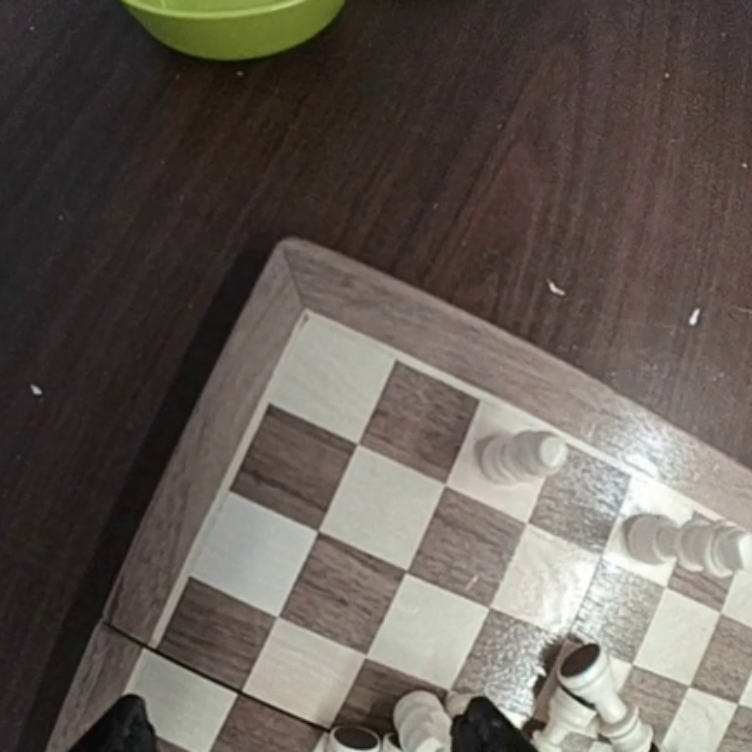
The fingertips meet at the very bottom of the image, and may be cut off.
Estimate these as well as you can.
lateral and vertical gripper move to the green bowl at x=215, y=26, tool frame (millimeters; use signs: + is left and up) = (33, 146)
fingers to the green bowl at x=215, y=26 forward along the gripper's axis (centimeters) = 16
